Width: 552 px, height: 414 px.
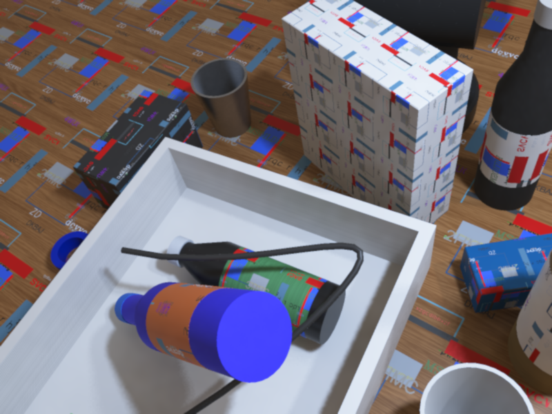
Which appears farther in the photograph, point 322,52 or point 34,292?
point 34,292

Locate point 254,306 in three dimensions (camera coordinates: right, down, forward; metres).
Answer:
(-0.015, 0.066, 0.369)

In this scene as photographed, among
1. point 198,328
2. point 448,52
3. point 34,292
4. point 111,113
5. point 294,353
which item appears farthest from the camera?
point 111,113

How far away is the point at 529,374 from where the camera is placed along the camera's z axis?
45.9cm

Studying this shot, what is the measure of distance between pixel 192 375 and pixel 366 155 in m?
0.263

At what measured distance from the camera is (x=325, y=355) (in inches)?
20.06

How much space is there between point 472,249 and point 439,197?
0.063 metres

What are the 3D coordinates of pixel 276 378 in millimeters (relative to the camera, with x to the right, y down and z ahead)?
(0, 156, 504)

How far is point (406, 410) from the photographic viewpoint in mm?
474

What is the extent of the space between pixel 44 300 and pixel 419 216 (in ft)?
1.188

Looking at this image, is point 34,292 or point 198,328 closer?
point 198,328

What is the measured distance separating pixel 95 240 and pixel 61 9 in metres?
0.553

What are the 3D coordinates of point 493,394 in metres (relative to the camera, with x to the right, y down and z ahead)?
(0.164, 0.141, 0.416)

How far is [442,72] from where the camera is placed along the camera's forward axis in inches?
16.85

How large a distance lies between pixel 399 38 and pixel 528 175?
18.7 cm

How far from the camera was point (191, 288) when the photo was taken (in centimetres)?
42.4

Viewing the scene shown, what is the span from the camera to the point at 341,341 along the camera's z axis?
0.515 metres

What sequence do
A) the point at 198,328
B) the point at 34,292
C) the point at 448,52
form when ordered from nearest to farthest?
the point at 198,328
the point at 448,52
the point at 34,292

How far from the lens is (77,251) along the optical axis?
0.530 m

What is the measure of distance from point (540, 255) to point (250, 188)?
28.2 cm

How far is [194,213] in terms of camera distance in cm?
62.6

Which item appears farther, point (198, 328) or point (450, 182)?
point (450, 182)

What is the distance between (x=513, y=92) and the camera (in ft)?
1.510
